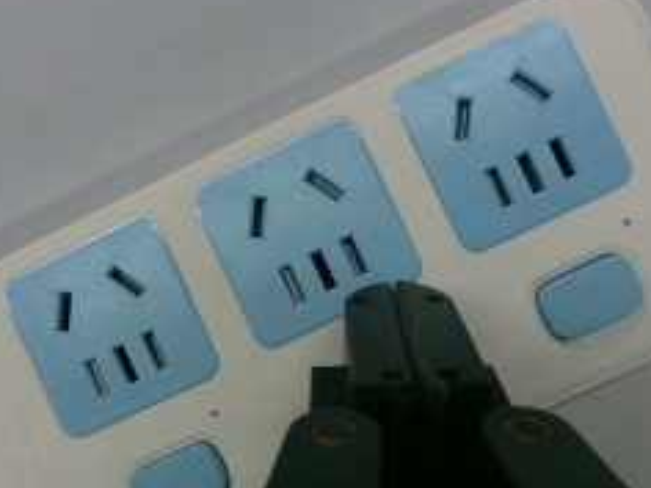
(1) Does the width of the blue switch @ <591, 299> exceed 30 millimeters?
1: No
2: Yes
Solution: 1: No
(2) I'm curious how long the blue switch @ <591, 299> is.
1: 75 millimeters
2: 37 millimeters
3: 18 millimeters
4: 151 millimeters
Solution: 3: 18 millimeters
